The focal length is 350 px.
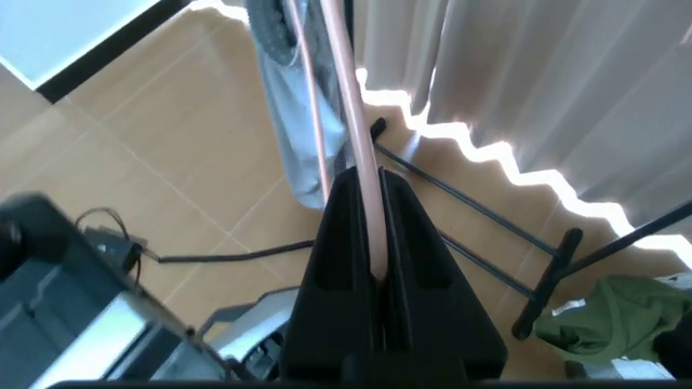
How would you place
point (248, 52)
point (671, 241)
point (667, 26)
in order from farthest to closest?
point (248, 52) → point (671, 241) → point (667, 26)

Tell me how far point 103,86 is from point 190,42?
0.413 metres

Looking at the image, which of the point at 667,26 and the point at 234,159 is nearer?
the point at 667,26

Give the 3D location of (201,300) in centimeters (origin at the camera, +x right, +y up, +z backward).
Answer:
(-44.1, -33.1, -109.0)

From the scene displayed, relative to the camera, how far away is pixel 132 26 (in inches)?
61.31

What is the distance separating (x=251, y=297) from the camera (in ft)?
3.541

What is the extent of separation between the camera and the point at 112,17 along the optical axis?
5.168ft

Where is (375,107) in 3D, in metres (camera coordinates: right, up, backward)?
(0.118, 0.321, -1.292)

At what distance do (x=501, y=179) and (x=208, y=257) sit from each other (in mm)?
981

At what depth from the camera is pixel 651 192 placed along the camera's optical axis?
974mm

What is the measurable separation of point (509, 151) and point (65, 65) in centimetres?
186.9

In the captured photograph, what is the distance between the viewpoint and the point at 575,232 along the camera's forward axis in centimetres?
104.0

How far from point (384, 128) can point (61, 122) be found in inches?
52.02

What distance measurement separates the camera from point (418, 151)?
1.199 m

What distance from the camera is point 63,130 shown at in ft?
4.641

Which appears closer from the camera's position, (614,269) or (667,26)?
(667,26)

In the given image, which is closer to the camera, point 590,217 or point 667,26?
point 667,26

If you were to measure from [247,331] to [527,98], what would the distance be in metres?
0.955

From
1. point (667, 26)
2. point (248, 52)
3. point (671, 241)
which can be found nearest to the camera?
point (667, 26)

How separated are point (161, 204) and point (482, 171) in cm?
110.8

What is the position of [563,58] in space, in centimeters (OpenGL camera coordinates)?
(52.5, 32.4, -82.9)

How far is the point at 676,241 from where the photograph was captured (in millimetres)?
1006

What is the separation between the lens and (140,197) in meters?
1.260
